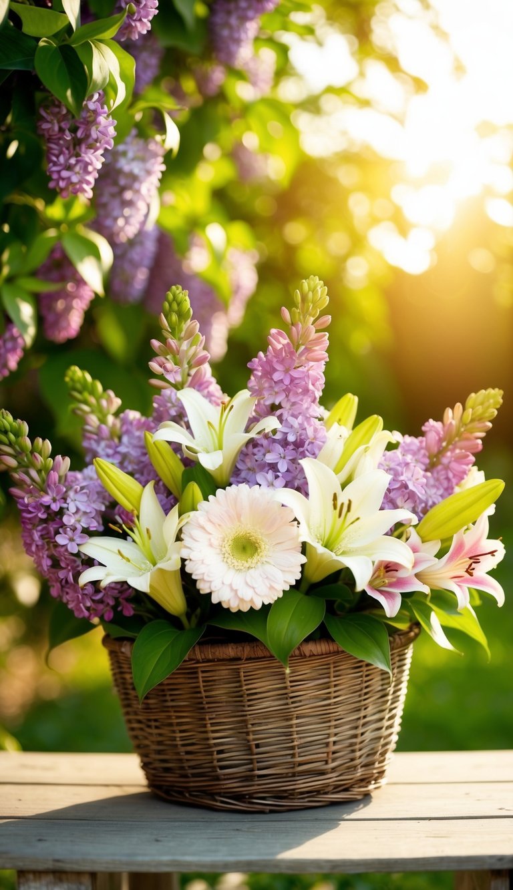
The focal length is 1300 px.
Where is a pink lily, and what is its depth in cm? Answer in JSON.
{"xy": [467, 565], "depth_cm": 121.7}
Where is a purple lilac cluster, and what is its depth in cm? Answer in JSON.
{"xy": [288, 395], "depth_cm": 121.0}
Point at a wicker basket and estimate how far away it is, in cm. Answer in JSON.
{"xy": [266, 723], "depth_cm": 119.9}
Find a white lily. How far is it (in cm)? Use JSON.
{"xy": [346, 523], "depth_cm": 119.2}
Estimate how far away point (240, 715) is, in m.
1.198
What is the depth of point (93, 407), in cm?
135.4
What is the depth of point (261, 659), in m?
1.185
